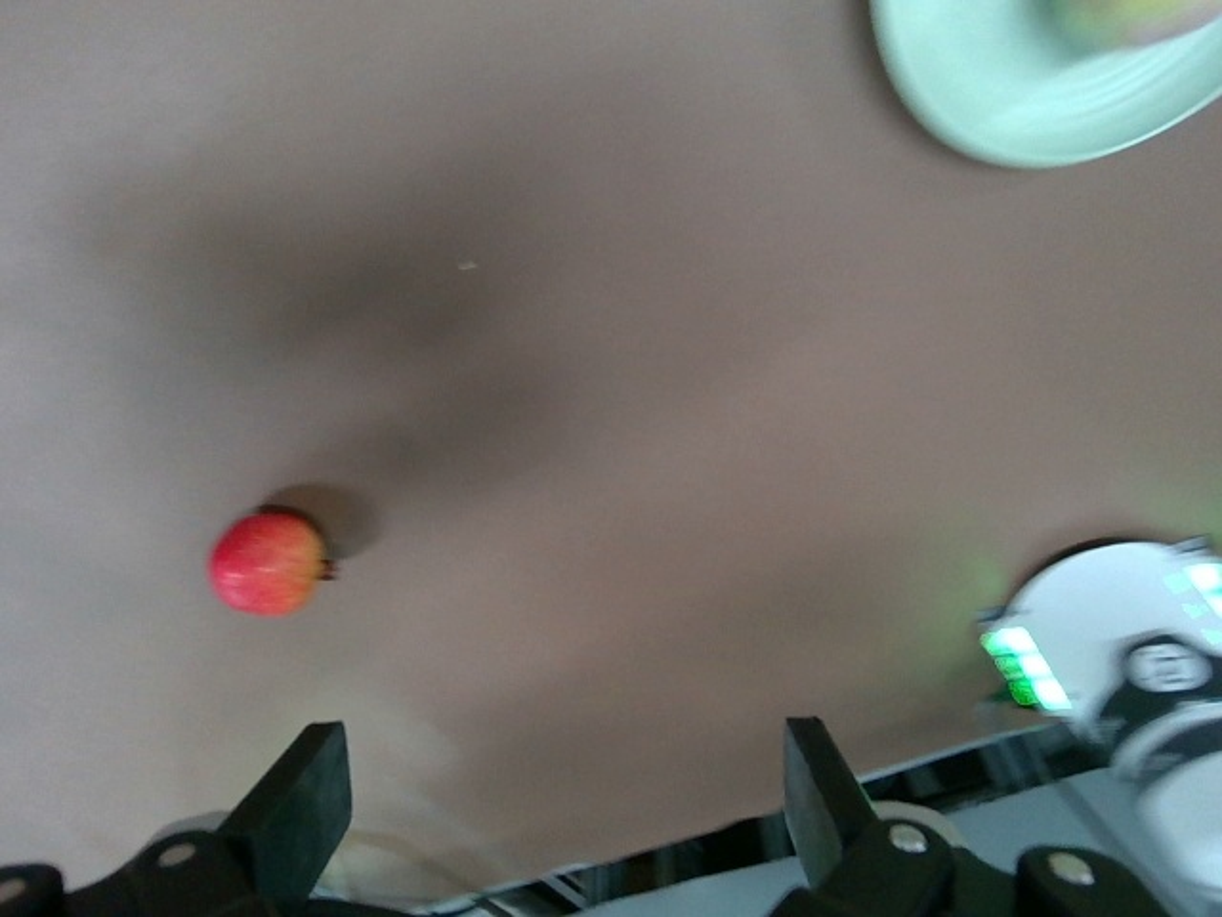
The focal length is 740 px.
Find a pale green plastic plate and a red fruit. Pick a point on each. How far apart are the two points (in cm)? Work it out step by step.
Pale green plastic plate: pixel (986, 71), depth: about 38.5 cm
Red fruit: pixel (270, 562), depth: about 51.4 cm
Gap in the image plane: about 51.6 cm
Depth gap = 51.4 - 38.5 = 12.9 cm
Straight-line distance = sqrt(gap in the image plane^2 + depth gap^2) = sqrt(51.6^2 + 12.9^2) = 53.2 cm
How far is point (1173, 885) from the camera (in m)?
0.600
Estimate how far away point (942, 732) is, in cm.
75.3
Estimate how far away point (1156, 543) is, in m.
0.601
